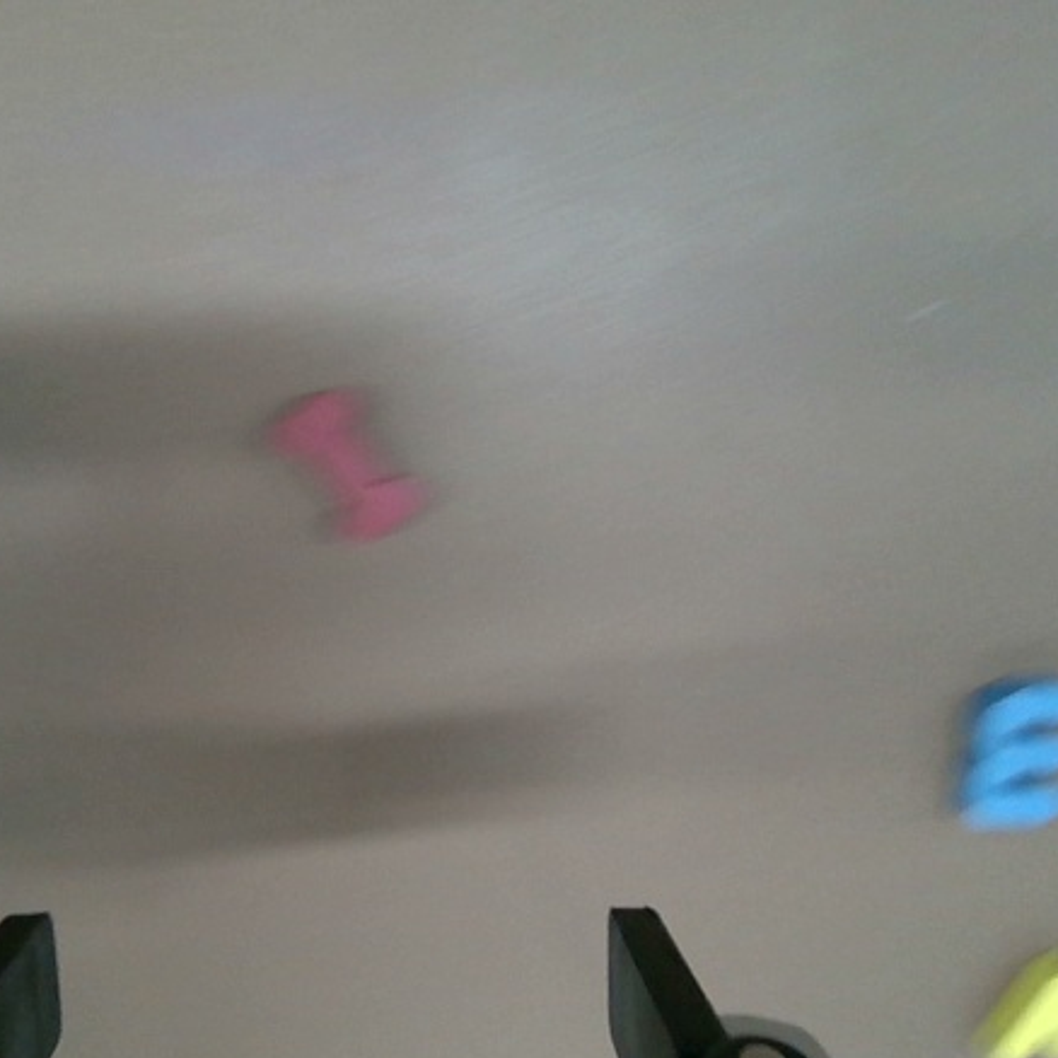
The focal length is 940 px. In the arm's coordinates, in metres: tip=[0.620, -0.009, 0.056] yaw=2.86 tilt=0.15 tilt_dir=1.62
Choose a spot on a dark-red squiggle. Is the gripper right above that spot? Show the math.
Dark-red squiggle: at (346, 462)
Spot straight below the gripper: (335, 766)
Gap right in the image ≈ 0.005 m
Gap up in the image ≈ 0.073 m
Image right, in the arm's axes = (cos(yaw), sin(yaw)) = (cos(2.86), sin(2.86)) = (-0.961, 0.278)
Image up, in the arm's axes = (-sin(yaw), cos(yaw)) = (-0.278, -0.961)
Move = gap right × image right + gap up × image up = 0.005 × (-0.961, 0.278) + 0.073 × (-0.278, -0.961) = (-0.025, -0.069) m
Goal = tip + move = (0.620, -0.009) + (-0.025, -0.069) = (0.595, -0.078) m
Length of the move = √((-0.025)² + (-0.069)²) = 0.073 m
Lined up (within 0.02 m)? 0.073 ≥ 0.02, so no
